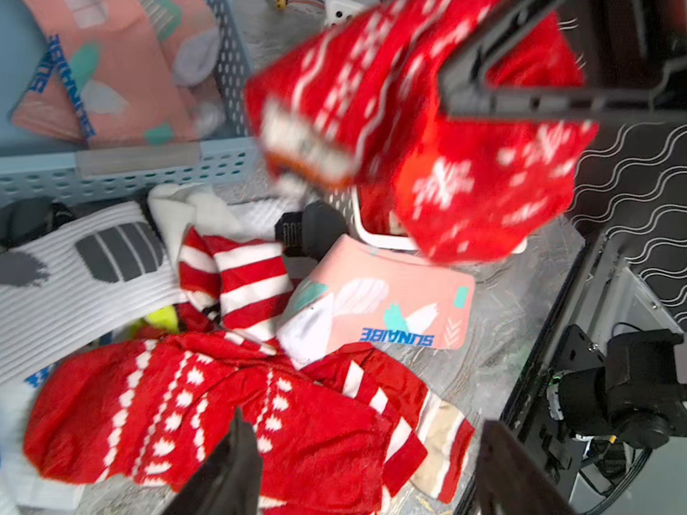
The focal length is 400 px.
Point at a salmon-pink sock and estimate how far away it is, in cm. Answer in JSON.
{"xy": [113, 73], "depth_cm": 33.3}
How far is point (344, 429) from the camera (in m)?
0.327
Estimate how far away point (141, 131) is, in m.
0.326
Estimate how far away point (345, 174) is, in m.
0.139
